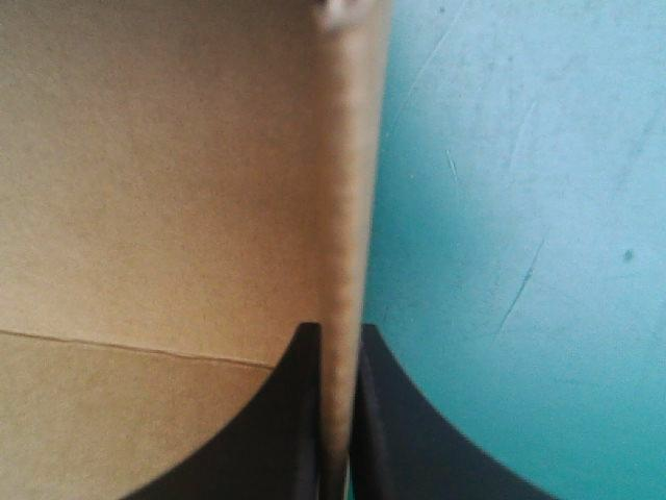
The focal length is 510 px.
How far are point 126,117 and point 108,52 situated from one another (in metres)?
0.023

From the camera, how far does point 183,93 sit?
189mm

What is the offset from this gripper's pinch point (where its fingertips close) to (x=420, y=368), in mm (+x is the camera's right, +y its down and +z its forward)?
(36, 27, 91)

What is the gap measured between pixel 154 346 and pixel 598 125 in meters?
0.197

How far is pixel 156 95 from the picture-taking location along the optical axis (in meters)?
0.190

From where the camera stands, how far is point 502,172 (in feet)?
0.642

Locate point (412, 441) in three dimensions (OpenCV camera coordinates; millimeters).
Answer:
(12, 31, 74)

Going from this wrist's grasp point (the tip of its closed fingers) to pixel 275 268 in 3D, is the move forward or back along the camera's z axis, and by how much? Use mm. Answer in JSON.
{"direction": "forward", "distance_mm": 82}

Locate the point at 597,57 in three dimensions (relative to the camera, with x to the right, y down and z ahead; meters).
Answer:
(0.095, -0.060, 0.185)

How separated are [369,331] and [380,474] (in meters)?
0.050

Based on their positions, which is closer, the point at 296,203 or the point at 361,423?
the point at 361,423

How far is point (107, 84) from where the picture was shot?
190mm

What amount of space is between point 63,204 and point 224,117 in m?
0.075

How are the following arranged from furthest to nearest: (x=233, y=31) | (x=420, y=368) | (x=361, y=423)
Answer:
(x=420, y=368)
(x=233, y=31)
(x=361, y=423)

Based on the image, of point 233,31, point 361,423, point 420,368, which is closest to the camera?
point 361,423

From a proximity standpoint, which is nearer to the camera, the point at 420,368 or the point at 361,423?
the point at 361,423

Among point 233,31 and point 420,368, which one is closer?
point 233,31

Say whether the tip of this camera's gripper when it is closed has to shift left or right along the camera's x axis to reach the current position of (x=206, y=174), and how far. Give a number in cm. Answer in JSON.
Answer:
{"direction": "left", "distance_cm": 4.9}

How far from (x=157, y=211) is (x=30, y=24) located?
0.078 meters

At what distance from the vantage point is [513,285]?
0.666 ft

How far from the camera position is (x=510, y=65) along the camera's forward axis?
0.188 m

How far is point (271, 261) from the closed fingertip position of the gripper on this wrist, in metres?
0.087

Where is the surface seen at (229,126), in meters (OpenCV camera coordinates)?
(-0.038, -0.037, 0.190)

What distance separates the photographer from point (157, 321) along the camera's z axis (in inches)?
8.57

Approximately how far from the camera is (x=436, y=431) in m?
0.077

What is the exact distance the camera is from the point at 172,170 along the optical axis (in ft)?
0.645

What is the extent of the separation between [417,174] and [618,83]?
0.077 metres
